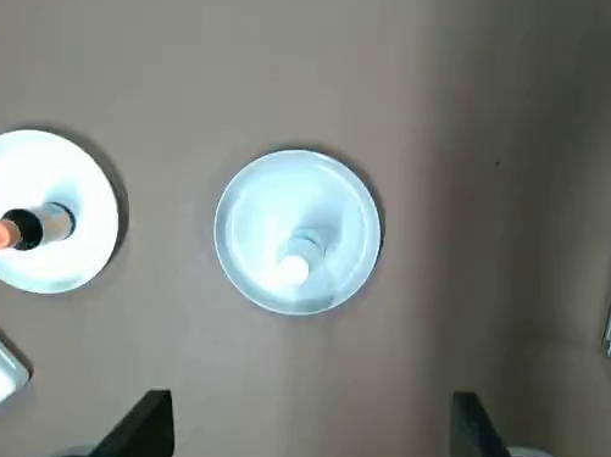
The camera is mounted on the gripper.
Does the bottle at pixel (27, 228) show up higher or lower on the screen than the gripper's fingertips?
higher
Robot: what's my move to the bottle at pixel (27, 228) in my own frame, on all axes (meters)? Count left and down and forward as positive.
(0.312, -0.029, 0.317)
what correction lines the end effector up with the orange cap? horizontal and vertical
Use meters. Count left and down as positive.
(0.322, -0.025)
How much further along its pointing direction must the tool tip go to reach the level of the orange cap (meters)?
0.293
